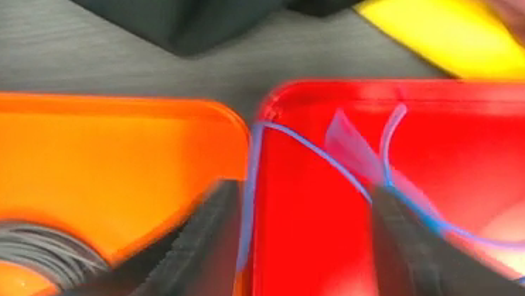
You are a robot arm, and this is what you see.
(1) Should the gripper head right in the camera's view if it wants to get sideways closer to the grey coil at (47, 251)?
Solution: no
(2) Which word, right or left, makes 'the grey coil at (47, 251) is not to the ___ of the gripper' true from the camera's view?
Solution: right
